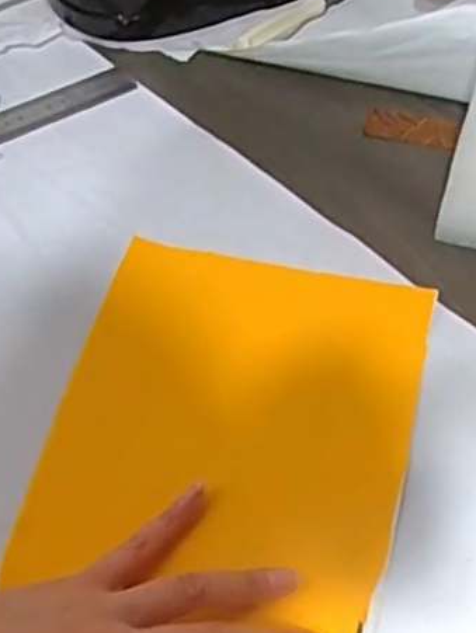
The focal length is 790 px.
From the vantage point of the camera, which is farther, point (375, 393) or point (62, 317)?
point (62, 317)

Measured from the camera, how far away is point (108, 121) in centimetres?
53.6

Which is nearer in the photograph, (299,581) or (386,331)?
(299,581)

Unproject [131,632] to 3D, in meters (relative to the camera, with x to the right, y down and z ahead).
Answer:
(-0.043, 0.127, 0.316)

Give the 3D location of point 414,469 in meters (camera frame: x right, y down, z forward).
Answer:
(0.087, 0.075, 0.384)

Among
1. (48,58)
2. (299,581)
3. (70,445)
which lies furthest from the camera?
(48,58)

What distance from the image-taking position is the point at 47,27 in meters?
0.580

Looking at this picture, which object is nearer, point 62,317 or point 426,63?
point 62,317

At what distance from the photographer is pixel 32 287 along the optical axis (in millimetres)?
469

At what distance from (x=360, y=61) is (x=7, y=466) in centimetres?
33.1

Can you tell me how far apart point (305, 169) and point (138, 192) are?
0.110m

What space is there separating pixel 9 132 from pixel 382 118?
246 mm

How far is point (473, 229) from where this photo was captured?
0.448 metres

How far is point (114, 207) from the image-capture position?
0.491 meters

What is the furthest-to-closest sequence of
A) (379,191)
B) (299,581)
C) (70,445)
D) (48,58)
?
1. (48,58)
2. (379,191)
3. (70,445)
4. (299,581)

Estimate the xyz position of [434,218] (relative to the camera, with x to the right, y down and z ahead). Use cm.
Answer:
(11.5, -5.7, 46.1)

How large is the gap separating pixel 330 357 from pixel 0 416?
175mm

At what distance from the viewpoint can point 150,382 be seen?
41.5 cm

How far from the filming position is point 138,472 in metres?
0.395

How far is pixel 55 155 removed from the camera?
0.520 metres

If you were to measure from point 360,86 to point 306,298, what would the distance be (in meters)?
0.181

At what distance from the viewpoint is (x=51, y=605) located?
0.331 metres

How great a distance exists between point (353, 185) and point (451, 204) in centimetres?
8.1
